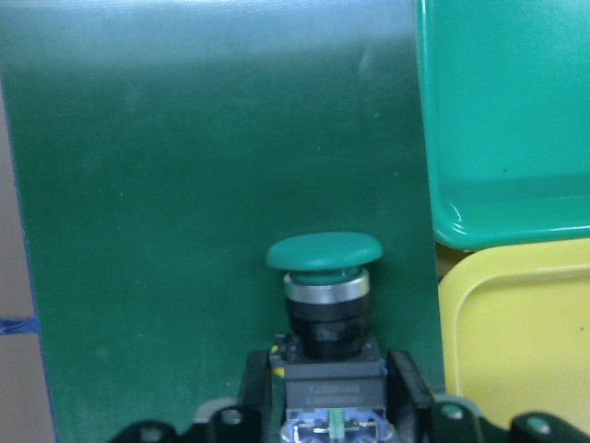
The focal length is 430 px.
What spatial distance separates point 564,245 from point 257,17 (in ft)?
0.557

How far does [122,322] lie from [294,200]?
78 mm

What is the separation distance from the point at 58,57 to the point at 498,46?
0.203 meters

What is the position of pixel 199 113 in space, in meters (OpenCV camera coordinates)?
(-0.035, -0.039, 0.154)

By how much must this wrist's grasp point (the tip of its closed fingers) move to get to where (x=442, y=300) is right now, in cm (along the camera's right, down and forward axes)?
(5.7, -2.1, 4.1)

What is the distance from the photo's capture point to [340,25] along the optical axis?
152 mm

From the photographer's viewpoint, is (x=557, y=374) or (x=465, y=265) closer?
(x=465, y=265)

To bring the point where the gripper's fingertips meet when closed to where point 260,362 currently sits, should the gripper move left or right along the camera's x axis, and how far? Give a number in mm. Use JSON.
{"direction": "left", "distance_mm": 24}

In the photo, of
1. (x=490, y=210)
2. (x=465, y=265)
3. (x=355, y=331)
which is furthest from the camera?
(x=490, y=210)

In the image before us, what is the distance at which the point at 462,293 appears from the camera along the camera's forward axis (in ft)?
0.659

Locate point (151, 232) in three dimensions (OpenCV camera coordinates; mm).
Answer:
(-53, 4, 156)

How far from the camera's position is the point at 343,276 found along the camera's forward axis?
0.142 metres

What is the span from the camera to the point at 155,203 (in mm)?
155

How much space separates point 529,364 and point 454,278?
81mm

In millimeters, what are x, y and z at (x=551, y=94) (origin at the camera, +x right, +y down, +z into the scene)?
(133, -66, 222)

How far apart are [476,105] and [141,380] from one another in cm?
20.2

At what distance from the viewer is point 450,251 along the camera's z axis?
0.216m

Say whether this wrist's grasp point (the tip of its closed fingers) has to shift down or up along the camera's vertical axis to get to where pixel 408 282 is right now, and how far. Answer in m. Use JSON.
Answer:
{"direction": "up", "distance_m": 0.035}

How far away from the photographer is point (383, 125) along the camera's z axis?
0.155 metres

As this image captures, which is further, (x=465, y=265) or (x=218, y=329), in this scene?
(x=465, y=265)

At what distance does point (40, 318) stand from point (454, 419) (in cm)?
14.4

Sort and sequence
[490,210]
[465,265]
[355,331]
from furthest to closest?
[490,210] > [465,265] > [355,331]

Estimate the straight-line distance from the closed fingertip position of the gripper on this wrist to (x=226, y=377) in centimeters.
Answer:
3.8

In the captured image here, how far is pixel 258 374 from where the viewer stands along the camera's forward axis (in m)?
0.138

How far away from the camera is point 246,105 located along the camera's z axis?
154 millimetres

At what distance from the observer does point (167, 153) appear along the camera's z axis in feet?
0.506
